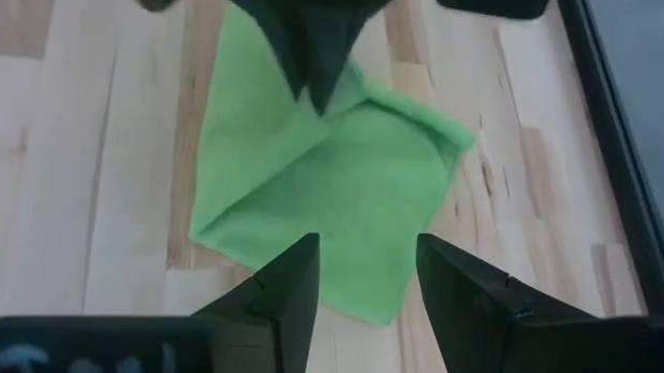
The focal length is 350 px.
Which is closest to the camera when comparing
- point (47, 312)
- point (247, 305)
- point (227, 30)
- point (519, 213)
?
point (247, 305)

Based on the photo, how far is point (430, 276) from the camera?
0.092m

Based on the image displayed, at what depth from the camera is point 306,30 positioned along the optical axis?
16.4cm

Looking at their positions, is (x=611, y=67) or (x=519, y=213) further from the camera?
(x=611, y=67)

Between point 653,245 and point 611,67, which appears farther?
point 611,67

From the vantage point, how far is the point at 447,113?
1.026 feet

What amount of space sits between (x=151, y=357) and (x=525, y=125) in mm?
370

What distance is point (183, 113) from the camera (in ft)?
0.830

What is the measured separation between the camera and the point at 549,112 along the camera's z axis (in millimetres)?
345

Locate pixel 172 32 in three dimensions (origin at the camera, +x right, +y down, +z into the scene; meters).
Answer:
(-0.125, -0.120, 0.269)

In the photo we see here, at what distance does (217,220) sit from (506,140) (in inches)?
10.42

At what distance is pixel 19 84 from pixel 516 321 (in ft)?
1.013

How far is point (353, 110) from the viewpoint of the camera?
0.282 metres

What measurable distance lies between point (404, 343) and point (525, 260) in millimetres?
131

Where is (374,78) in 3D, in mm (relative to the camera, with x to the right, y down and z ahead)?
(37, -95, 303)

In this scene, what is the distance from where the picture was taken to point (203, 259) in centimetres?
22.8

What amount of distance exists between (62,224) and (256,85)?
15.4 centimetres

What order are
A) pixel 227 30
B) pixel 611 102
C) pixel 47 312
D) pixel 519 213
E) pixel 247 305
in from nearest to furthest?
pixel 247 305
pixel 47 312
pixel 227 30
pixel 519 213
pixel 611 102

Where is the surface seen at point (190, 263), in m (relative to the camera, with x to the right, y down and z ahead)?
(-0.092, 0.050, 0.226)

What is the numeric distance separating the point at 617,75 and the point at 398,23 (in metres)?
0.250

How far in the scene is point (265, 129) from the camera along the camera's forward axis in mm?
243

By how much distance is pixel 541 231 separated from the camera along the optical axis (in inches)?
11.85

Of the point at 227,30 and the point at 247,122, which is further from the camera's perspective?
the point at 227,30
